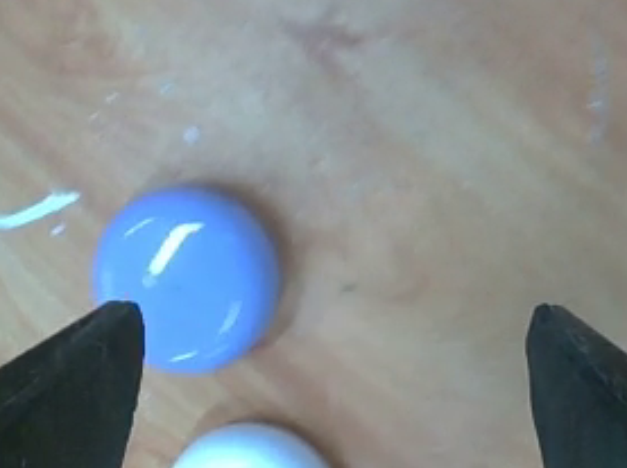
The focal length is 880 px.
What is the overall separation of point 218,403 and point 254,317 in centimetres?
4.0

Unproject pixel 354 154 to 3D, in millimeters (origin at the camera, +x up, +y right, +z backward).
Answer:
(21, 11, -228)

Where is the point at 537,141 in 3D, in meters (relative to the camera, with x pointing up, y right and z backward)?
(0.023, 0.056, -0.215)

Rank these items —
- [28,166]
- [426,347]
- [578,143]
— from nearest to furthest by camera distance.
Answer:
[578,143] < [426,347] < [28,166]

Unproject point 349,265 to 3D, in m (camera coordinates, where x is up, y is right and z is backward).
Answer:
(-0.008, 0.010, -0.235)

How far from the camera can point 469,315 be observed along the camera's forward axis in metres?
0.228

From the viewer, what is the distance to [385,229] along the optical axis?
23.0cm

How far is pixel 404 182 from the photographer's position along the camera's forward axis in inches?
8.91

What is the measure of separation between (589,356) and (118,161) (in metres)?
0.163

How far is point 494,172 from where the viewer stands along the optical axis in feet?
0.721

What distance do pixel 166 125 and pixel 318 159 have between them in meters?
0.043

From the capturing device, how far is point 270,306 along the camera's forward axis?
8.97 inches

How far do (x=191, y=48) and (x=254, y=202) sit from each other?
4.4cm

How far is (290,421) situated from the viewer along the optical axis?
24.7 centimetres

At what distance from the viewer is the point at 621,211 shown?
0.213 metres

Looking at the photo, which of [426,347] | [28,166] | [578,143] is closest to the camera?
[578,143]

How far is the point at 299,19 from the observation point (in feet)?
0.741

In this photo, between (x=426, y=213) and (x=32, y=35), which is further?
(x=32, y=35)

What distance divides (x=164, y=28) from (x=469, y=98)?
83mm

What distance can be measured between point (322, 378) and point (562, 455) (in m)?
0.123

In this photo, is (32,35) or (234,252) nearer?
(234,252)

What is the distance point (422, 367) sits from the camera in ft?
0.769
